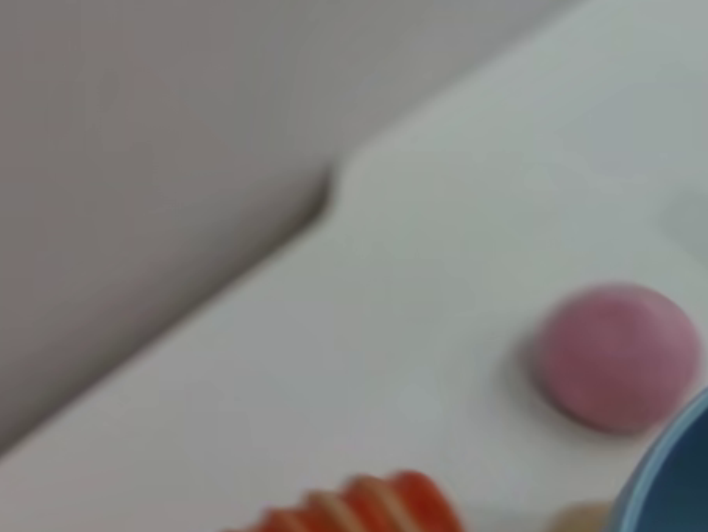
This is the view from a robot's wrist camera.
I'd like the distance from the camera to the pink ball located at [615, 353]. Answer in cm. About 37.4 centimeters.
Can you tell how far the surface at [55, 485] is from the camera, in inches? About 13.5 inches.
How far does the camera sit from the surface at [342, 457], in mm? About 367 millimeters.
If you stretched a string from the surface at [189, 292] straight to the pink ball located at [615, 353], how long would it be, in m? About 0.193 meters.
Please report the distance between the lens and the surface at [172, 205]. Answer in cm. About 39.6 centimeters.
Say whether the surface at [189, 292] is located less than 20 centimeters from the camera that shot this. No.
